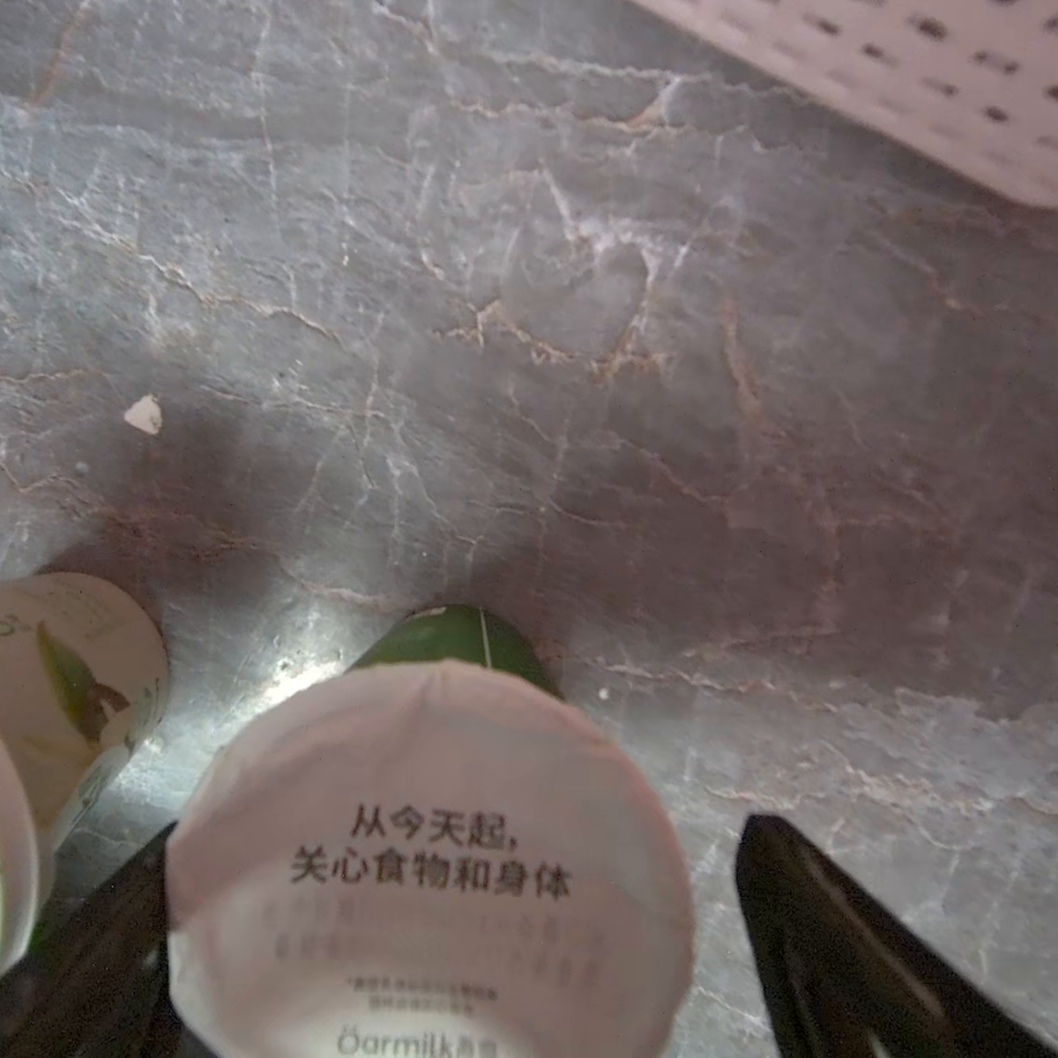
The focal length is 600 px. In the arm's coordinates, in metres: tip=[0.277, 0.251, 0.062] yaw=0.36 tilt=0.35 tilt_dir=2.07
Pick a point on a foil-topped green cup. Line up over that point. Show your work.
Foil-topped green cup: pixel (428, 878)
Where the gripper would land: (469, 857)
Error right in the picture ≈ -0.005 m
Error up in the picture ≈ 0.007 m, ignoring height (the point only appears below the landing spot because of the viewpoint)
Picture right, in the arm's axes = (cos(yaw), sin(yaw)) = (cos(0.36), sin(0.36)) = (0.936, 0.352)
Picture up, in the arm's axes = (-sin(yaw), cos(yaw)) = (-0.352, 0.936)
Move = error right · picture right + error up · picture up = -0.005 · (0.936, 0.352) + 0.007 · (-0.352, 0.936) = (-0.007, 0.005) m
Goal = tip + move = (0.277, 0.251) + (-0.007, 0.005) = (0.270, 0.256) m
Distance to move = √((-0.007)² + 0.005²) = 0.009 m
Lined up already (within 0.02 m)? 0.009 < 0.02, so yes
